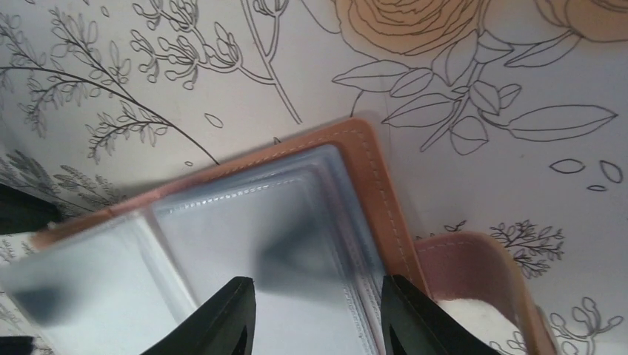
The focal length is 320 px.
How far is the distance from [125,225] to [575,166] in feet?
0.469

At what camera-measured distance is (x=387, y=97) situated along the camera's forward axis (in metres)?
0.082

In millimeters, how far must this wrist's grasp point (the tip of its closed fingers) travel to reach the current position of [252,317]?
22

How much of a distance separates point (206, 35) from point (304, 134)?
4.0 centimetres

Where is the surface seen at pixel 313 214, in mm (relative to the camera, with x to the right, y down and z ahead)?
(-1, 11, 97)

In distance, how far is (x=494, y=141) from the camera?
7.8 centimetres

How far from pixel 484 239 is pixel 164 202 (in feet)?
0.343

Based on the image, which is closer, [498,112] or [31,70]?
[498,112]

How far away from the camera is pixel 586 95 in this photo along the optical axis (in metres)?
0.069

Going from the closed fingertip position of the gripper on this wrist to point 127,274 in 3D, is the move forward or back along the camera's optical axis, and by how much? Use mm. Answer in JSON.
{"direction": "forward", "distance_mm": 32}

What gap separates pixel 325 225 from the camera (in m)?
0.098

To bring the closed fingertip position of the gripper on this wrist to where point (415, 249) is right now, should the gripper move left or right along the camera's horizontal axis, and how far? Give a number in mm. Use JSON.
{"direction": "right", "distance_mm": 28}

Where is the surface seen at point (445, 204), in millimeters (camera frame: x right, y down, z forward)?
(36, 7, 88)

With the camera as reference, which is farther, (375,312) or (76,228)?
(76,228)

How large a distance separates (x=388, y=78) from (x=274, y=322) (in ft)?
0.303

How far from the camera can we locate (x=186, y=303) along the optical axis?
4.98 inches

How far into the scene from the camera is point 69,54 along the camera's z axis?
0.108m

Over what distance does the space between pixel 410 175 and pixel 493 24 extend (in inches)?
1.57

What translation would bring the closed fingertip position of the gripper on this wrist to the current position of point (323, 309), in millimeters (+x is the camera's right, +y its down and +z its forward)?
(1, 10, 13)

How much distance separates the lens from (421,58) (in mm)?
76

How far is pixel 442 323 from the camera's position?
0.062m

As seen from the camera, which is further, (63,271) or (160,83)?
(63,271)

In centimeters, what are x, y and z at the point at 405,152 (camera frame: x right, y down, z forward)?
(2.4, -0.7, 8.6)

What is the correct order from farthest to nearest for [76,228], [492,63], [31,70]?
[76,228] → [31,70] → [492,63]

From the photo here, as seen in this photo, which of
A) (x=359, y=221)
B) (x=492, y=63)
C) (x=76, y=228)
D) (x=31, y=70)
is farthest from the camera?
(x=76, y=228)

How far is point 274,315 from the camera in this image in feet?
0.377

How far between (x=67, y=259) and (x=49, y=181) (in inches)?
1.36
